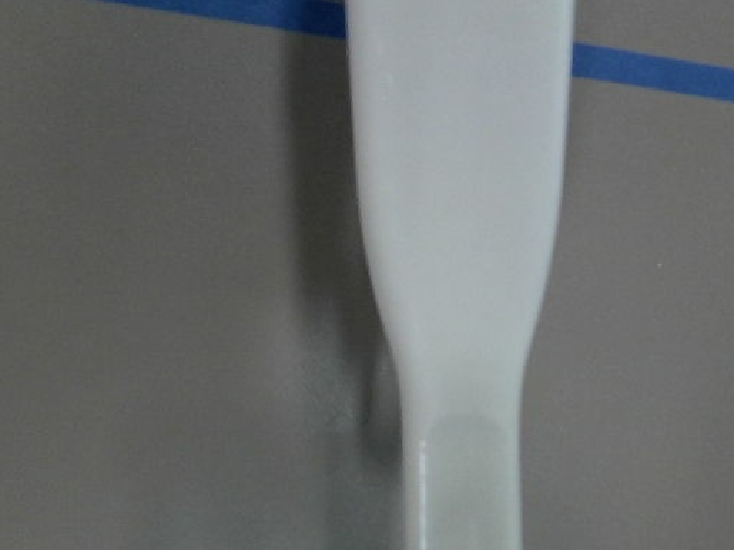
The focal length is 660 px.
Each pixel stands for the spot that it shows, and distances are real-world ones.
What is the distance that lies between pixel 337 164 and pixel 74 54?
0.083 metres

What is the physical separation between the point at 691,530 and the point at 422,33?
222mm

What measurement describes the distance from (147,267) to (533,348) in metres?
0.133

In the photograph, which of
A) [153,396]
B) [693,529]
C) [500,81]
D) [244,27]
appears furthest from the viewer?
[693,529]

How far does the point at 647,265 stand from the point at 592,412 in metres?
0.057

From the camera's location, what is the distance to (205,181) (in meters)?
0.212

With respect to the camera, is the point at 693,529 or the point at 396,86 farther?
the point at 693,529

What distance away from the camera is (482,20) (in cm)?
13.5

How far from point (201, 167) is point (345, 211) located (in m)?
0.047

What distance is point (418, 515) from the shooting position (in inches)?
5.43

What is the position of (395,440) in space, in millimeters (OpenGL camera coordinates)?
(10, -60, -234)

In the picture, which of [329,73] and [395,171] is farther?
[329,73]

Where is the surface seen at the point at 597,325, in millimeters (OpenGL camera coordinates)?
(82, -18, -229)

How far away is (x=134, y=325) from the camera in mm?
222

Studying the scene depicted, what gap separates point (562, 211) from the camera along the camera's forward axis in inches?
8.63

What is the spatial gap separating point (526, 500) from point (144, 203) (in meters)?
0.172

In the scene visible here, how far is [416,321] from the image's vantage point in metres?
0.139

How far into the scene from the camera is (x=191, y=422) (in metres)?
0.230

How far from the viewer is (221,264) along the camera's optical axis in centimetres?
21.8

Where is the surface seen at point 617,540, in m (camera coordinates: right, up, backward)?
(0.098, -0.104, -0.249)

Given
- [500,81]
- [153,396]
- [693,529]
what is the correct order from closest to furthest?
1. [500,81]
2. [153,396]
3. [693,529]

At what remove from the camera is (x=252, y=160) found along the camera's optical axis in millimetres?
212
